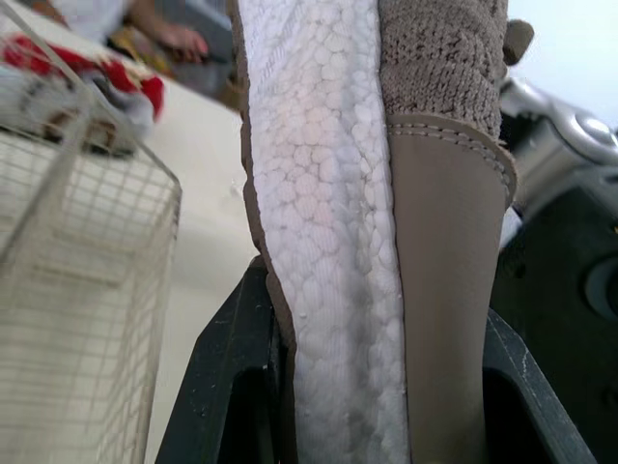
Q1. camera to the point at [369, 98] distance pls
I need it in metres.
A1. ~0.066 metres.

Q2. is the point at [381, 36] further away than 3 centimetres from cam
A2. Yes.

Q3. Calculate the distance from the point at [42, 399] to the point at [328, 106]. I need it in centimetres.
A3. ~25.7 centimetres.

